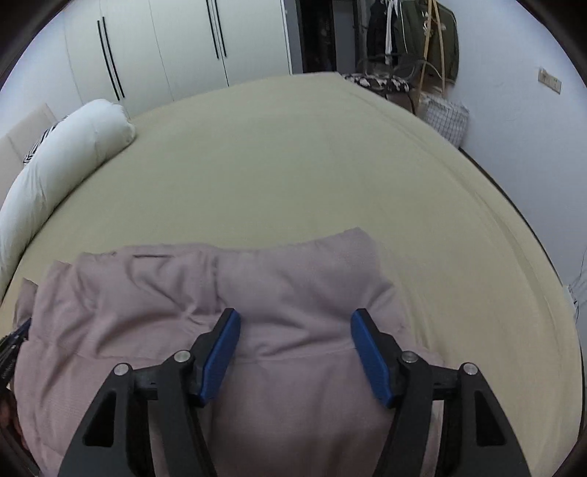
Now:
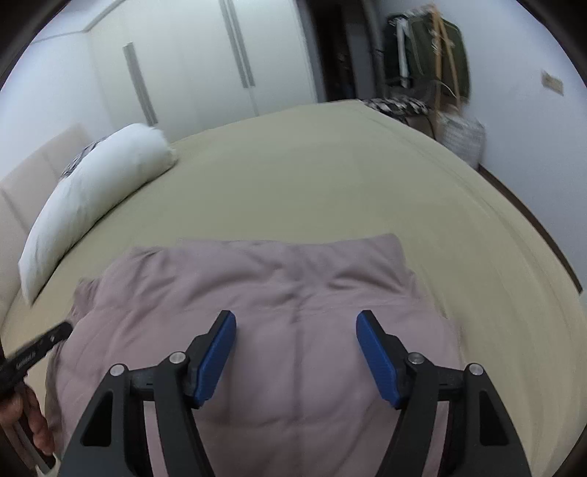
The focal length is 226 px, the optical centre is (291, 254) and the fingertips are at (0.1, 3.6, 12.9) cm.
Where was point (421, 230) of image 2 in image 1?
[400, 223]
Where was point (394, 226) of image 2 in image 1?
[367, 217]
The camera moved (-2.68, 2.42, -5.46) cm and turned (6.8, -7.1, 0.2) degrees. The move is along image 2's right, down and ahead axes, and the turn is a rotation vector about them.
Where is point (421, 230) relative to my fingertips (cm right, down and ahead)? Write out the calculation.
Same point in image 1: (400, 223)
Lens distortion: significant, but it mostly cancels in the depth
Corrected for the turn = (400, 223) rotated by (-6.8, 7.1, -0.2) degrees = (436, 248)
Shift in y = 248 - 230 = 18 px
Pixels from centre = 248 - 254 = -6 px
Depth = (focal length * move down - pixels from centre * move ahead) / shift = (226 * 2.42 - (-6) * (-5.46)) / 18 = (546.92 - 32.76) / 18 = 514.16 / 18 = 28.6 cm
Right of the camera ≈ 18.7 cm
Down from the camera ≈ -3.4 cm
From the fingertips = (right, down, depth) - fingertips = (18.7, -3.4, 28.6) - (0.1, 3.6, 12.9) = (18.6, -7.0, 15.7) cm
Between the fingers? no
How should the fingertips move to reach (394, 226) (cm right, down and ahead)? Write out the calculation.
Same point in image 1: (367, 217)
Lens distortion: small
Corrected for the turn = (367, 217) rotated by (-6.8, 7.1, -0.2) degrees = (398, 243)
Shift in y = 243 - 226 = 17 px
Pixels from centre = 243 - 254 = -11 px
Depth = (focal length * move down - pixels from centre * move ahead) / shift = (226 * 2.42 - (-11) * (-5.46)) / 17 = (546.92 - 60.06) / 17 = 486.86 / 17 = 28.6 cm
Right of the camera ≈ 14.2 cm
Down from the camera ≈ -3.8 cm
From the fingertips = (right, down, depth) - fingertips = (14.2, -3.8, 28.6) - (0.1, 3.6, 12.9) = (14.1, -7.4, 15.7) cm
Between the fingers? no
